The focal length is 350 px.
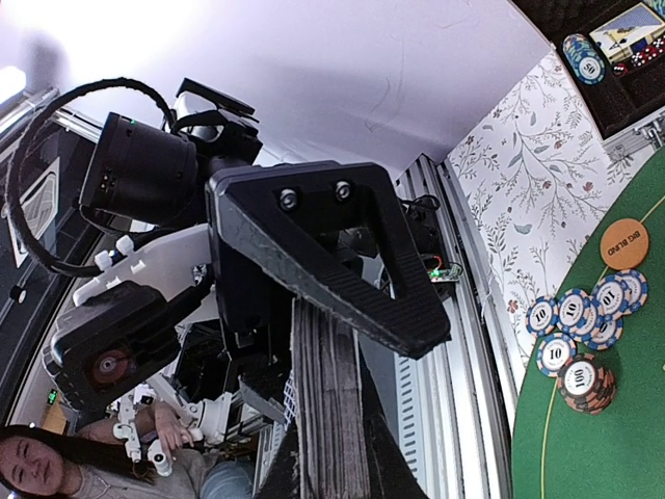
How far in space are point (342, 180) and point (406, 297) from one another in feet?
0.168

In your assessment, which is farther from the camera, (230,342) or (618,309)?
(618,309)

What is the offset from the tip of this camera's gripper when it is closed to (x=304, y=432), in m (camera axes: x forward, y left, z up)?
(-0.029, 0.007, 0.015)

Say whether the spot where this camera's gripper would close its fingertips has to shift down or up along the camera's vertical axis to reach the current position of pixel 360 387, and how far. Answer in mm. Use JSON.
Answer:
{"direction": "up", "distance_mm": 20}

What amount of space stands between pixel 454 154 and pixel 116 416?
3.243 ft

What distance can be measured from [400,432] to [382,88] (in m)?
0.521

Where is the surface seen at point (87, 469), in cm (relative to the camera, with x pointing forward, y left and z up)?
(61.7, 62.1, -55.8)

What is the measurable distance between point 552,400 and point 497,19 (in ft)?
1.739

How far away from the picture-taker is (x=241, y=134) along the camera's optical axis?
24.8cm

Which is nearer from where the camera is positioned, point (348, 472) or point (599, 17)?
point (348, 472)

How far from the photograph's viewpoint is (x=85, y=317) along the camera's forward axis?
0.337ft

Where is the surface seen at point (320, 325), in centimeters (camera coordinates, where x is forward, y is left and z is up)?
(9.7, 0.4, -2.2)

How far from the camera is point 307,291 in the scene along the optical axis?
0.097 meters

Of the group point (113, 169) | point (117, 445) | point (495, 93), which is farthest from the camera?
point (117, 445)

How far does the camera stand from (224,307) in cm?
13.7

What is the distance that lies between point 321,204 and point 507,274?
30.7 centimetres

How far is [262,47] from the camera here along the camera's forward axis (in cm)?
51.2

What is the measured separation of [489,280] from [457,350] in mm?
88

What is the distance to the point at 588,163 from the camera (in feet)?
0.999

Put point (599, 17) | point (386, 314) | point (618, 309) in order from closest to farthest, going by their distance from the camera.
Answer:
point (386, 314)
point (618, 309)
point (599, 17)

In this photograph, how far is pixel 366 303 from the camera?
0.089 m

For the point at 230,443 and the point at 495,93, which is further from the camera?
the point at 230,443

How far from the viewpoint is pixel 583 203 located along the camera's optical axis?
29.6 centimetres

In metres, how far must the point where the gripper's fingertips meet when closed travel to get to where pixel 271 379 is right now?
0.070

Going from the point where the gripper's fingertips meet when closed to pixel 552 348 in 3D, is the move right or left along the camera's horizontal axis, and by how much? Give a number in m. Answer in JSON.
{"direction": "right", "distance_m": 0.191}

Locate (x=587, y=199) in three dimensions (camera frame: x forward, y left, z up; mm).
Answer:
(293, -256, 49)

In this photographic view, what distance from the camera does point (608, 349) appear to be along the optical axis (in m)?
0.218
